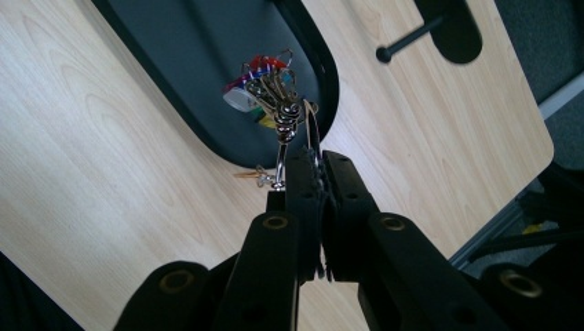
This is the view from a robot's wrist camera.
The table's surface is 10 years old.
Input: The point at (551,31) — depth?
Output: about 120.9 cm
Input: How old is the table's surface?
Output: The table's surface is 10 years old.
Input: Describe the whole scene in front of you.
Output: My black gripper is reaching over a light wood-grain table and has hold of a tangle of shiny metal pieces with some red, blue, white and yellow parts. A dark tray with rounded corners lies under the tangle. Past the edge of the table, a dark floor can be seen.
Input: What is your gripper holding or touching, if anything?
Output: A bunch of metal rings and clips
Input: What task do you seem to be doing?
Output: I seem to be picking up a metal bunch from the dark tray or putting it down there.
Input: From where the camera sits, does the tray near (193,83) lie nearer than the point at (464,236)?
Output: yes
Input: Guess how far the point at (530,126) is from the lens.
Output: about 42.3 cm
